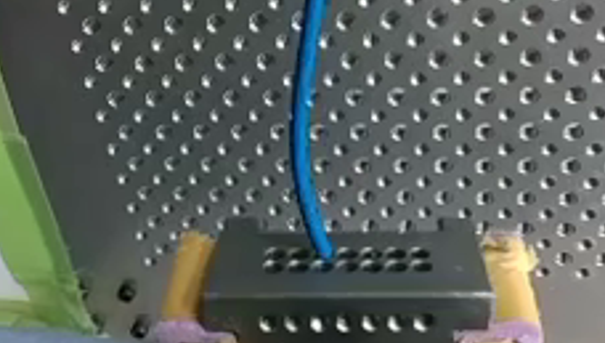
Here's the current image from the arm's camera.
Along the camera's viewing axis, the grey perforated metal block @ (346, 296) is 4 in out.
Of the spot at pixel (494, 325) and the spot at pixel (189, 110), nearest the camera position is the spot at pixel (494, 325).
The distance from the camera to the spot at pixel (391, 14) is 14 in.
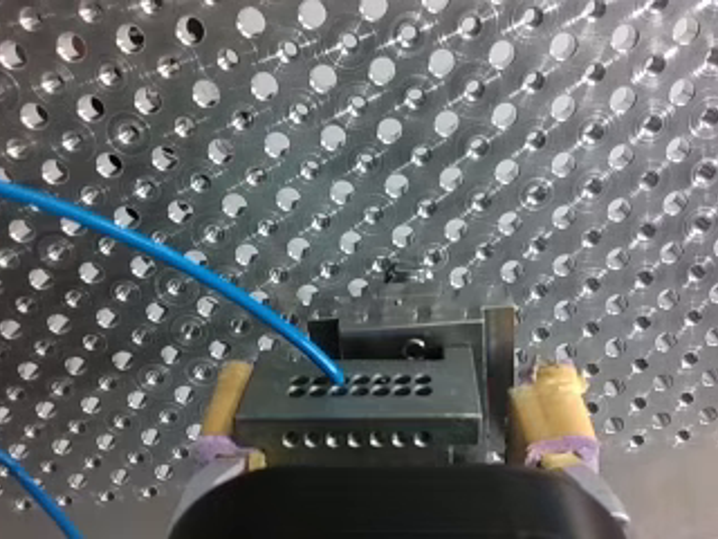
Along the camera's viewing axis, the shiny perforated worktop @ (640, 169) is 10 in out.
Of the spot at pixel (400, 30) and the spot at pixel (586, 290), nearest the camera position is the spot at pixel (400, 30).
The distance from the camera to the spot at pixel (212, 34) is 9 in.
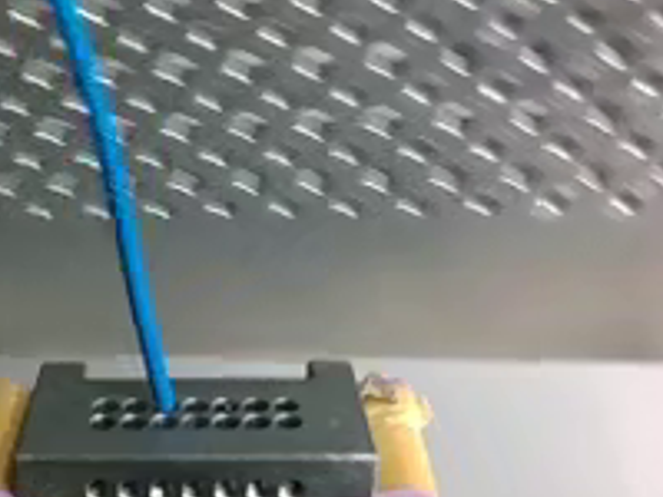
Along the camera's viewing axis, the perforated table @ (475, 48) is 11 in out.
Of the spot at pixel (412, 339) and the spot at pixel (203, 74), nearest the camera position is the spot at pixel (203, 74).
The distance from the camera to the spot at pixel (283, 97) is 11 in.
